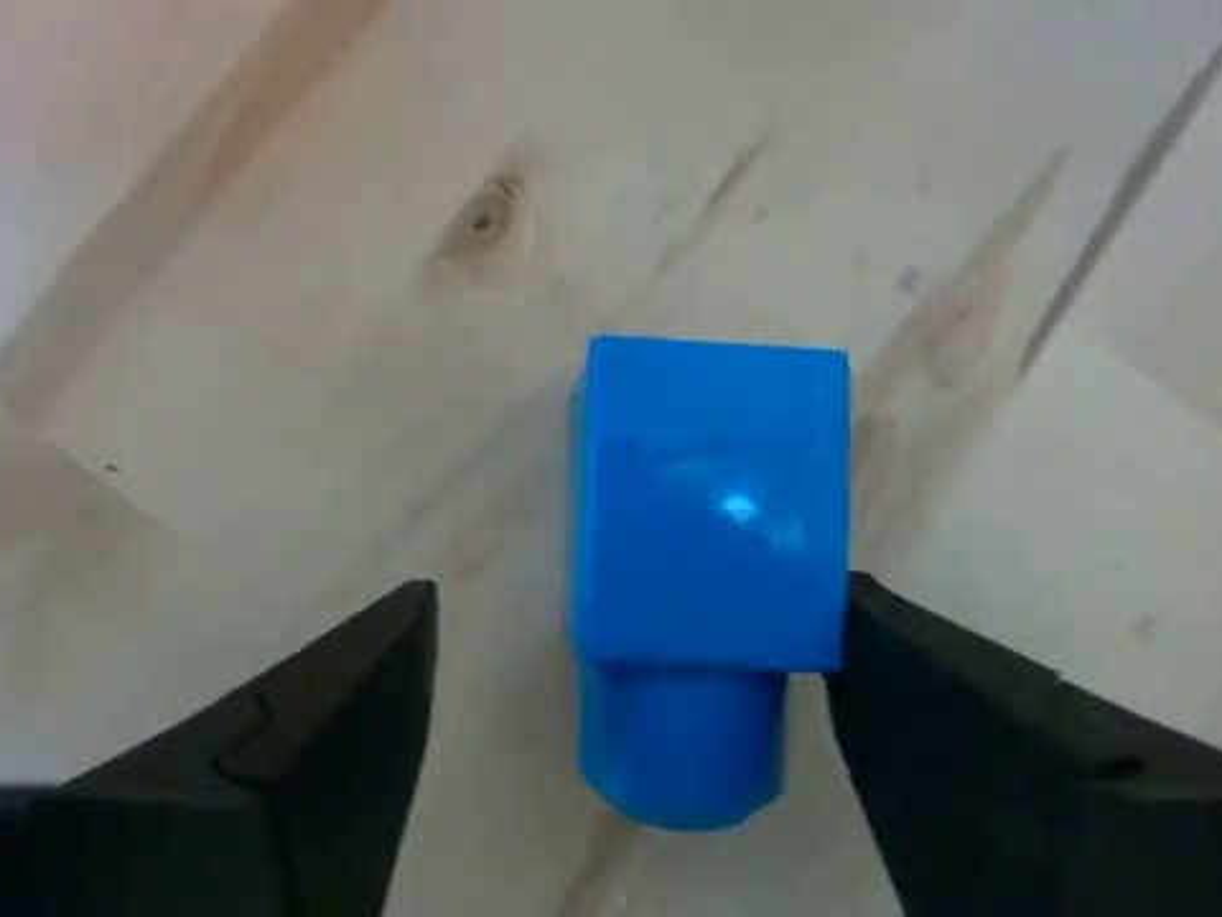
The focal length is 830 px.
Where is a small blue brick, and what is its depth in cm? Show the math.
Position in the image: (711, 431)
Edges: (705, 826), (713, 345)
Size in the image = sqrt((713 - 705)^2 + (826 - 345)^2) = 481 px
Actual size ≈ 5.7 cm
Depth = focal length * actual size / size in the image = 830 * 5.7 / 481 = 9.8 cm
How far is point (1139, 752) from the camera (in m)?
0.061
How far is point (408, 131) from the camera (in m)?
0.132
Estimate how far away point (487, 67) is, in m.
0.134
